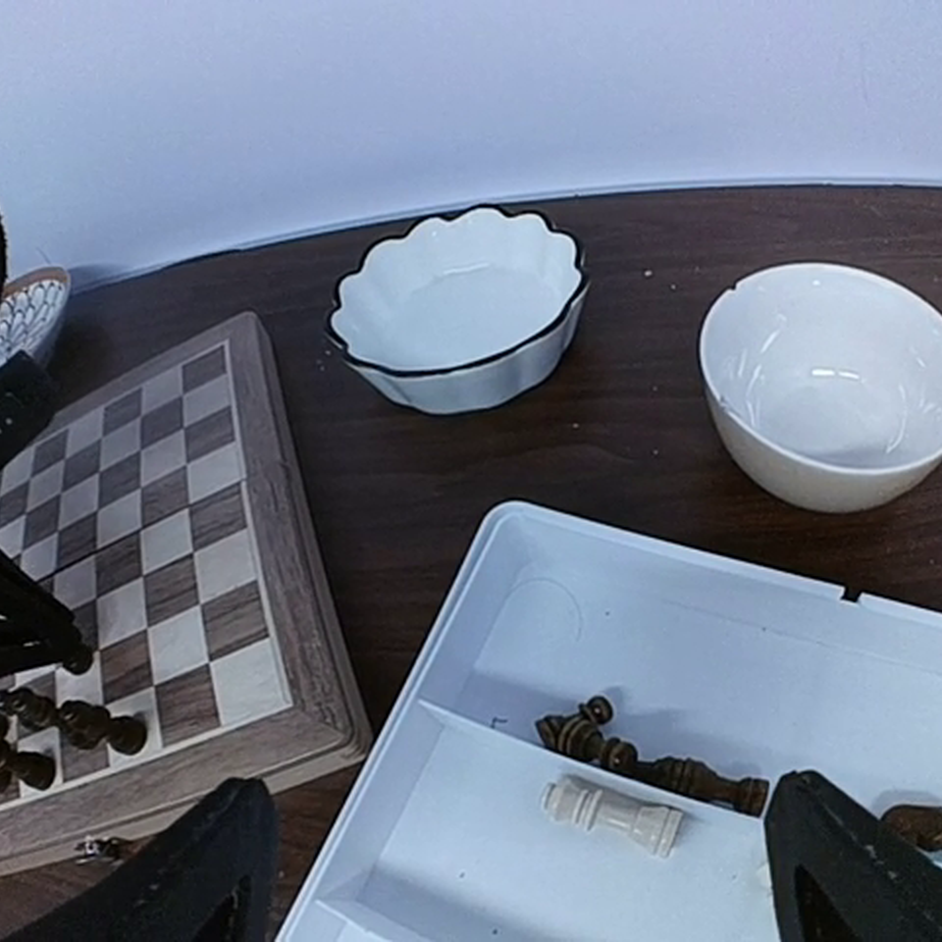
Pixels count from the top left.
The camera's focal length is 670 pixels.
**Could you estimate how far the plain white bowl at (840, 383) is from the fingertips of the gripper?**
262 mm.

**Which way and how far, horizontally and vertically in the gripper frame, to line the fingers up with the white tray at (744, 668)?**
86 mm to the right, 78 mm down.

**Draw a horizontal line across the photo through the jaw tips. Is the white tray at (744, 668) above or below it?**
Above.

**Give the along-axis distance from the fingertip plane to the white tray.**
122 mm.

